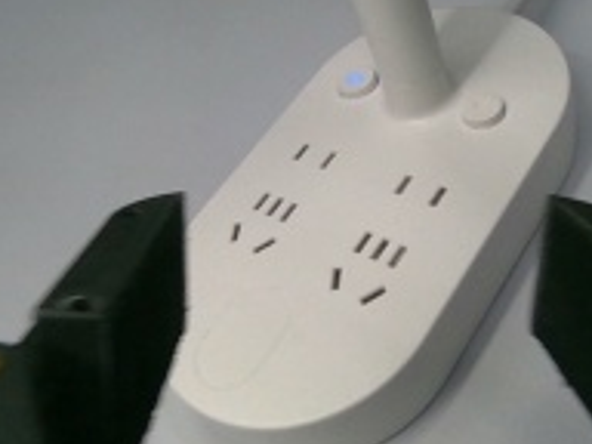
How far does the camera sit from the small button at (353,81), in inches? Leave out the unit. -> 9.8
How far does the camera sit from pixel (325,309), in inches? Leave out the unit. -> 7.8
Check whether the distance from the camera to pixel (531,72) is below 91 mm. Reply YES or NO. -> NO.
